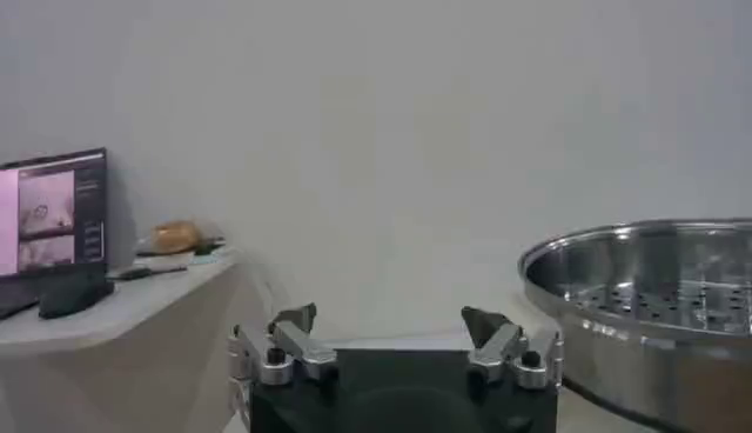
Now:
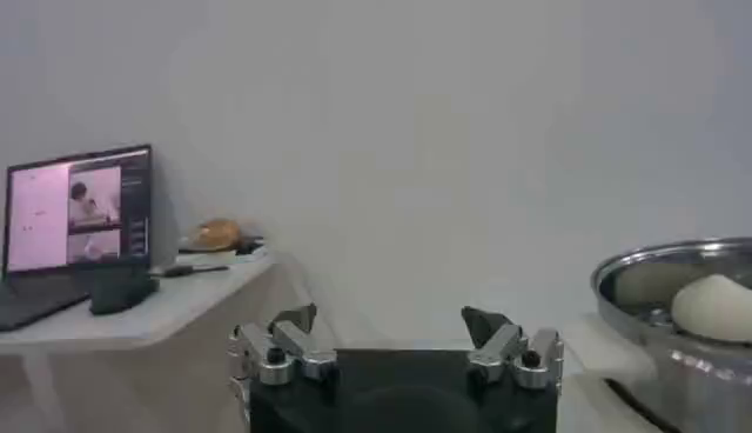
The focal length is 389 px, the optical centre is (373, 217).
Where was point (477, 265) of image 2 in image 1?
[432, 259]
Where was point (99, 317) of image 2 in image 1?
[48, 320]
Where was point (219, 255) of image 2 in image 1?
[177, 257]
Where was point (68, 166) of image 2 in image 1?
[18, 172]
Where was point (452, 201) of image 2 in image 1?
[407, 198]
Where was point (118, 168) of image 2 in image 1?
[71, 173]
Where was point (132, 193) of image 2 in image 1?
[86, 198]
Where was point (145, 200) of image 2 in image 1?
[100, 204]
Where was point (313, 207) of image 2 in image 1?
[272, 207]
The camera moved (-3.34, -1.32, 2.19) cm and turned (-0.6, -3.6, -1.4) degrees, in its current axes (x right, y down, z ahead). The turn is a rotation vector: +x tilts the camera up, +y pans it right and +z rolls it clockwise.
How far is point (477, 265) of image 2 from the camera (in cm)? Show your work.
Match in image 1: (432, 259)
Lens distortion: small
Corrected for the turn = (432, 259) rotated by (0.6, 3.6, 1.4) degrees = (456, 257)
Parallax in x = 456 - 477 = -21 px
Pixels from centre = 456 - 373 = 83 px
Depth = (focal length * move right - pixels from centre * move ahead) / parallax = (389 * (-3.34) - 83 * 2.19) / (-21) = (-1299.26 - 181.77) / (-21) = -1481.03 / (-21) = 70.5 cm
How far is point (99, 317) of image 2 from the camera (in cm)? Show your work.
Match in image 1: (48, 320)
Lens distortion: small
Corrected for the turn = (48, 320) rotated by (0.6, 3.6, 1.4) degrees = (86, 304)
Parallax in x = 86 - 99 = -13 px
Pixels from centre = 86 - 373 = -287 px
Depth = (focal length * move right - pixels from centre * move ahead) / parallax = (389 * (-3.34) - (-287) * 2.19) / (-13) = (-1299.26 - (-628.53)) / (-13) = -670.73 / (-13) = 51.6 cm
